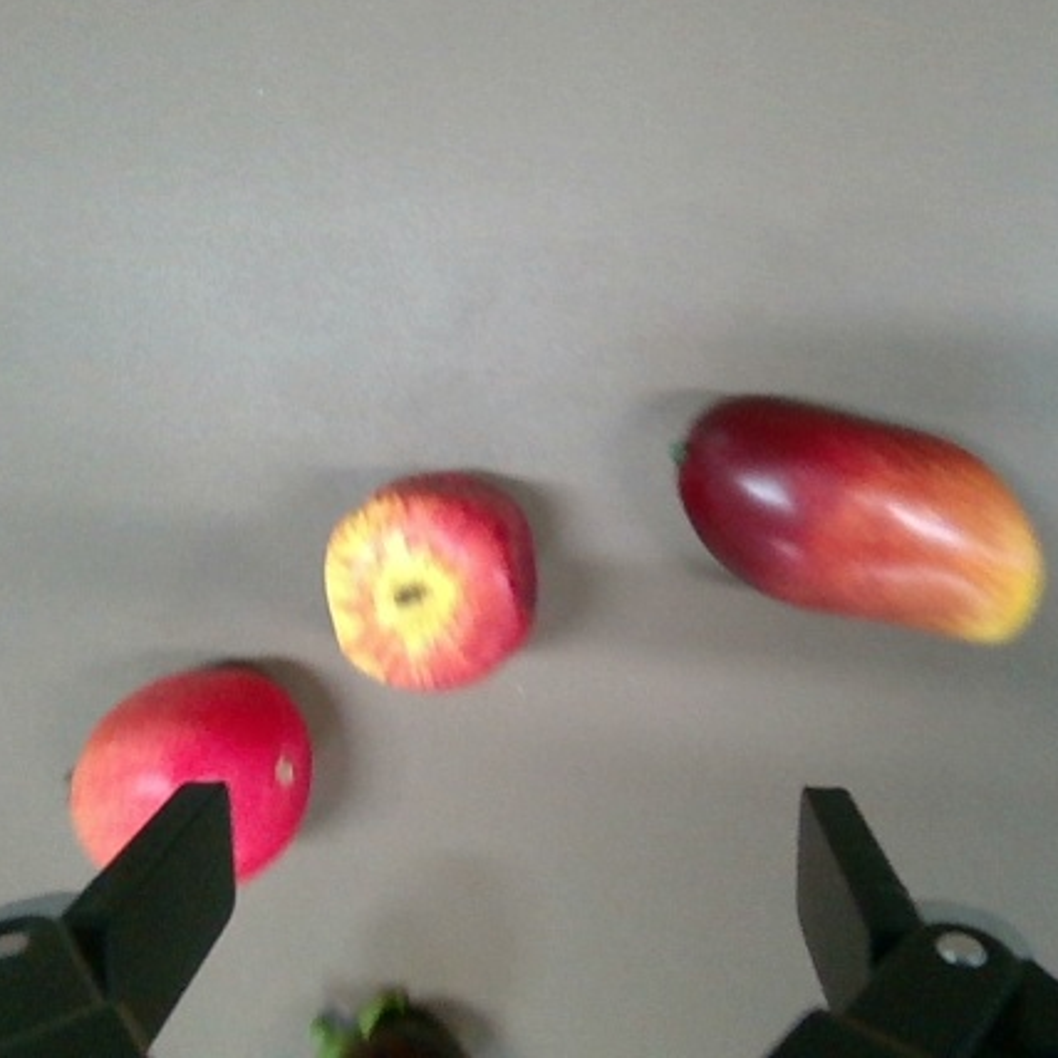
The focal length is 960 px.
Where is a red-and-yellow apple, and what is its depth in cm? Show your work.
Pixel: (216, 722)
Edge pixels: (79, 755), (311, 780)
Apparent span = sqrt((311 - 79)^2 + (780 - 755)^2) = 233 px
Real span ≈ 7.6 cm
Distance = focal length * real span / apparent span = 960 * 7.6 / 233 = 31.3 cm
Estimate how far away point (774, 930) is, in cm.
36.4
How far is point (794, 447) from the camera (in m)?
0.287
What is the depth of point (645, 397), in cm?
33.9
